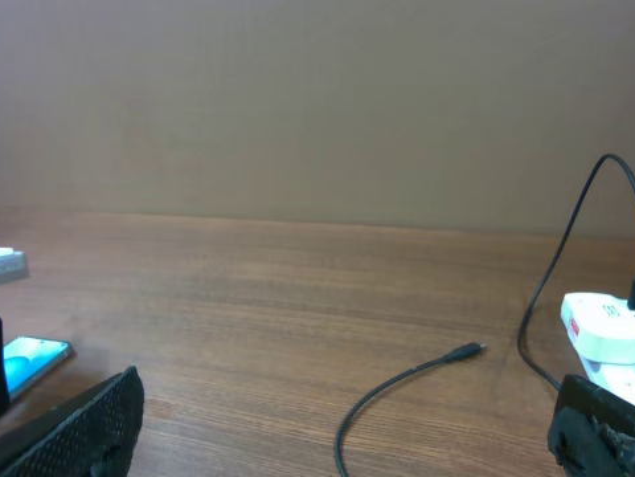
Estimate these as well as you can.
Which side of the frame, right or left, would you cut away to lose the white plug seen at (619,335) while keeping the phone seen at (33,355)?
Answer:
right
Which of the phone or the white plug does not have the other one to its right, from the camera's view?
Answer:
the white plug
